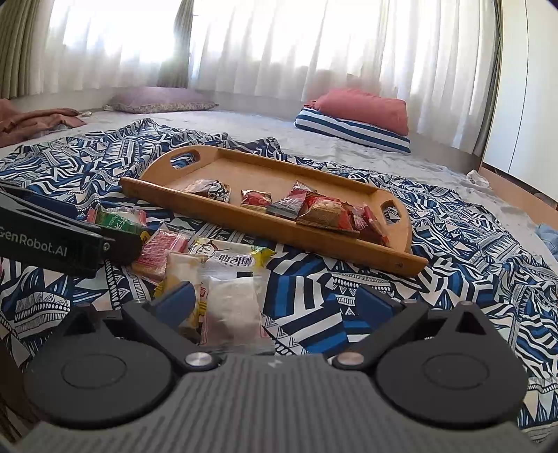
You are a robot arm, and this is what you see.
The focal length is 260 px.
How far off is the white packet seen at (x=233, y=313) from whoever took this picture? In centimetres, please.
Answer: About 14.9 centimetres from the camera.
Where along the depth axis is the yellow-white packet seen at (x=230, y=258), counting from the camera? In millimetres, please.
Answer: I'd say 209 millimetres.
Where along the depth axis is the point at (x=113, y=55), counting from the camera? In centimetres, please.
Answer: That's 108.8 centimetres.
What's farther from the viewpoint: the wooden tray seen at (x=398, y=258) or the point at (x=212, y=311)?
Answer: The wooden tray seen at (x=398, y=258) lies farther out.
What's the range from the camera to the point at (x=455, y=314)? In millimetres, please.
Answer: Close to 69 millimetres.
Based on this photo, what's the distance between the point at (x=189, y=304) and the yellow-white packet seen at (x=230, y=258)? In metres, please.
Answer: 0.098 metres or so.
